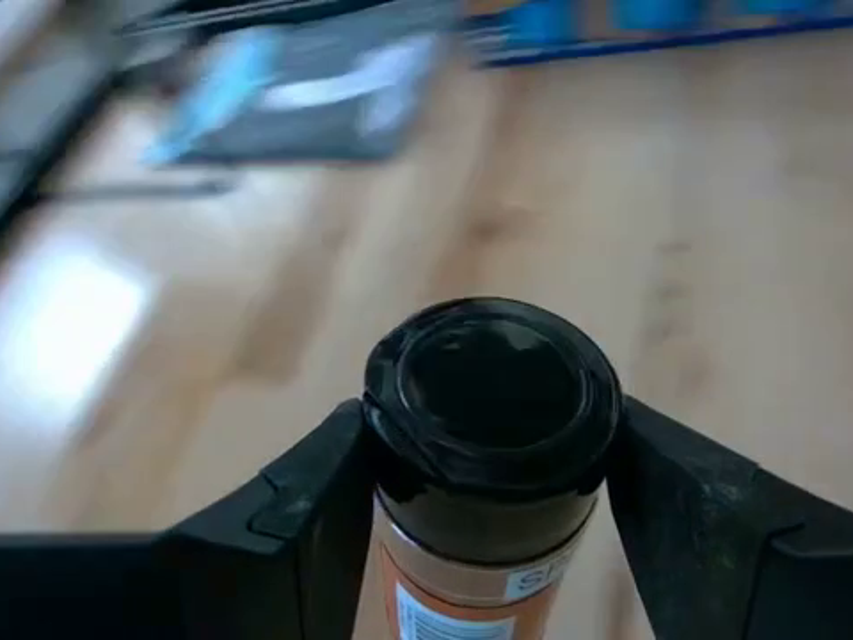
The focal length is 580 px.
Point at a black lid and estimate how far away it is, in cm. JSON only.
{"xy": [493, 390], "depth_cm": 9.4}
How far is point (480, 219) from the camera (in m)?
0.328
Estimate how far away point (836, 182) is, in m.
0.271
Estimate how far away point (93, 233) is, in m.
0.447
